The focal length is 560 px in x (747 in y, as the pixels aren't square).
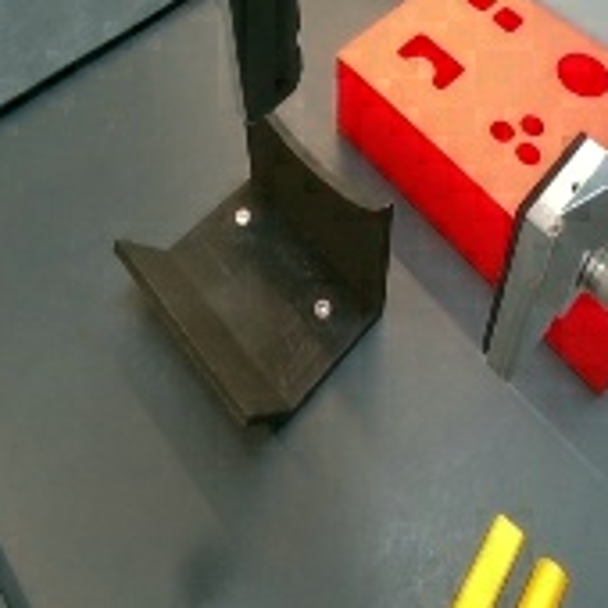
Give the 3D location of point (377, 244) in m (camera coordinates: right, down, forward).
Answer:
(0.040, -0.024, 0.303)

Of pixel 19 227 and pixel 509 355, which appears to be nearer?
pixel 509 355

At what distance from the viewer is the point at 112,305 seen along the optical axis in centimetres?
35.7

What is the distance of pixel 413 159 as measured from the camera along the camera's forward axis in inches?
14.07

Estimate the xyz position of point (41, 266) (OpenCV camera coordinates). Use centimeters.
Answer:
(-16.9, -1.8, 37.4)

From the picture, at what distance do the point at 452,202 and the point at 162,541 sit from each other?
22.2 centimetres

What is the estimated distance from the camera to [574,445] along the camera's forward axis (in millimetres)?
299

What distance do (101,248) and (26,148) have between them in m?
0.101

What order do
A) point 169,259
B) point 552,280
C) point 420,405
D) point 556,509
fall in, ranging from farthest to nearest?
point 169,259 → point 420,405 → point 556,509 → point 552,280

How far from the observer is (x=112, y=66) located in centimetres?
46.0

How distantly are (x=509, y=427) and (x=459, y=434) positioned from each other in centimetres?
2.9

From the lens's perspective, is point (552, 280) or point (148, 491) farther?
point (148, 491)

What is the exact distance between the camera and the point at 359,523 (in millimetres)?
288

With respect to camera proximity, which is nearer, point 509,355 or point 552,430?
point 509,355

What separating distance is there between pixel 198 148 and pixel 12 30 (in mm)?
158

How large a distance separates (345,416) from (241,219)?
12.0cm

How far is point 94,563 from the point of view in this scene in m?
0.288

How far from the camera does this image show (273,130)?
0.334 meters

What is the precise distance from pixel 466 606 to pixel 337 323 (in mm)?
138

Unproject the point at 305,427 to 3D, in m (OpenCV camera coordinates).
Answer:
(0.002, 0.052, 0.314)

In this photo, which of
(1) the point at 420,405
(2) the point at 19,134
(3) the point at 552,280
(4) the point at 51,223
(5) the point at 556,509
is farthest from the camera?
(2) the point at 19,134

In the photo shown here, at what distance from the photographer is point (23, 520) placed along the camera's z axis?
11.85 inches

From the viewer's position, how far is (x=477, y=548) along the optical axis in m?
0.278
